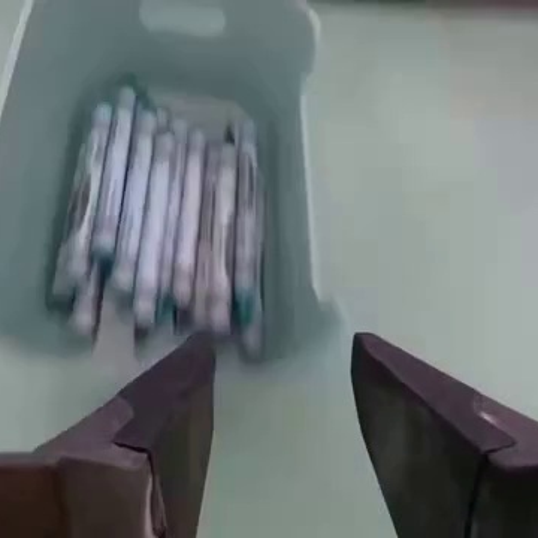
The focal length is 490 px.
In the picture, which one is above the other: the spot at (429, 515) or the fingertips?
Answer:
The fingertips.
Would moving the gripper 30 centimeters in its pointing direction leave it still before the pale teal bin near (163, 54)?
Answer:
No.
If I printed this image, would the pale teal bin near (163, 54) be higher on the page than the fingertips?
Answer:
Yes.
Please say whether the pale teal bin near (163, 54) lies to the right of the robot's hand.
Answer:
No.
